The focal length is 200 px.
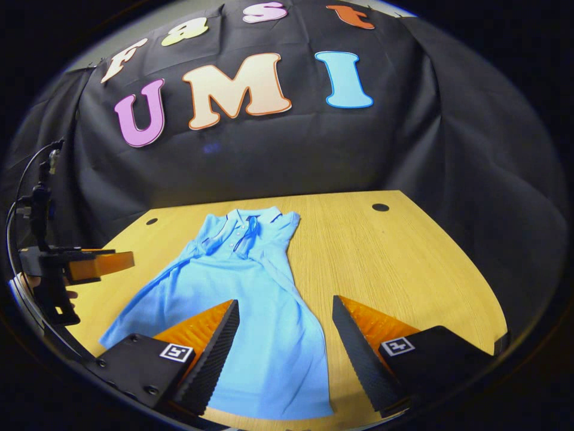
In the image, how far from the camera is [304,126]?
0.562 metres

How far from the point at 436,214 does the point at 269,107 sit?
2.934 feet

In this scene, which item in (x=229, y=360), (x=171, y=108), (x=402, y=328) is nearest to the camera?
(x=402, y=328)

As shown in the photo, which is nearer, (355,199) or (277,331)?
(277,331)

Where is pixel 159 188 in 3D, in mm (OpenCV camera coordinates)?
(-520, -127, 649)

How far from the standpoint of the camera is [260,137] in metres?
0.580

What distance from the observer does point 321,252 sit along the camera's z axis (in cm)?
39.2

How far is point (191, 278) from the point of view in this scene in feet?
1.109

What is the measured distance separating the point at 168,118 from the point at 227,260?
0.593 meters

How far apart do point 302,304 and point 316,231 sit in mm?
231

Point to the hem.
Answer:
[271, 413]

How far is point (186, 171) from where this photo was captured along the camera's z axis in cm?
62.9

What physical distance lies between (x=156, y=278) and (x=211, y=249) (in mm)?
156

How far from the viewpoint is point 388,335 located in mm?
74

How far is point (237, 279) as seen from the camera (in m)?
0.339

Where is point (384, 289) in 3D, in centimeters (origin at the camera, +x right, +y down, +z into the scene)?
(17.0, 14.4, 27.9)

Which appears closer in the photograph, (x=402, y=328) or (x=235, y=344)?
(x=402, y=328)

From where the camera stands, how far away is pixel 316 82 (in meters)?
0.484
